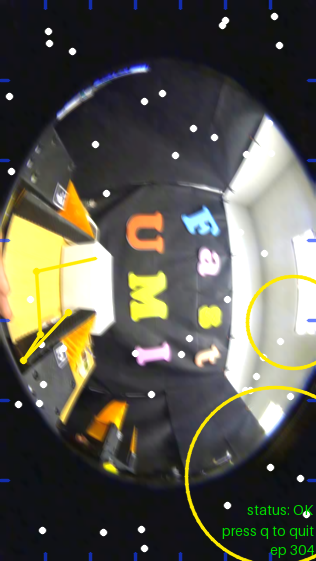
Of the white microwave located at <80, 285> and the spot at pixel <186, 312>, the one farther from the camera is the spot at pixel <186, 312>.
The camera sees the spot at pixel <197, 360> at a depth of 99.8 centimeters.
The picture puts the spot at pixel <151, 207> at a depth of 95.5 centimeters.
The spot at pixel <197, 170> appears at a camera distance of 78.4 centimeters.
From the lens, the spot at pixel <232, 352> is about 112.9 centimeters away.
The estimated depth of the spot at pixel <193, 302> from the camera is 103.7 centimeters.
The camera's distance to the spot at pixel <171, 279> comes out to 101.6 centimeters.
